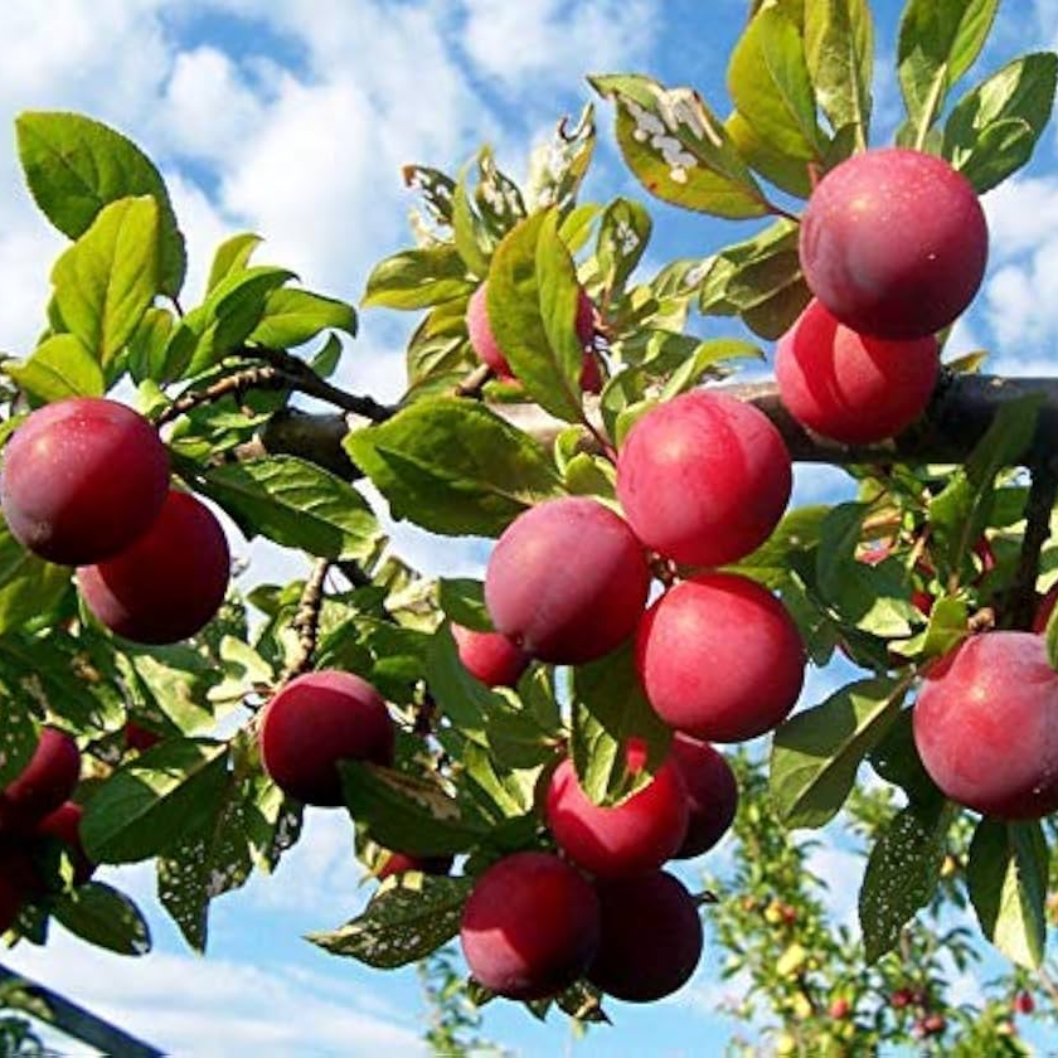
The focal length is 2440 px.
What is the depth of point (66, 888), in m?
0.870
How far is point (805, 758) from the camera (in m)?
0.599
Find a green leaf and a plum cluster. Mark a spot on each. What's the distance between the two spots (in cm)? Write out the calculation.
Green leaf: at (454, 466), depth ≈ 60.0 cm
Plum cluster: at (879, 291), depth ≈ 57.1 cm
Offset in the image plane ≈ 10.9 cm
Depth offset = 60.0 - 57.1 = 2.9 cm
Total distance = sqrt(offset in the image plane^2 + depth offset^2) = sqrt(10.9^2 + 2.9^2) = 11.3 cm
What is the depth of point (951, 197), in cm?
58.0
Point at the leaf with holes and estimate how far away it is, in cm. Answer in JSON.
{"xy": [401, 922], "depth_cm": 71.3}
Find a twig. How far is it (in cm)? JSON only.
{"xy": [1032, 548], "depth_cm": 61.7}
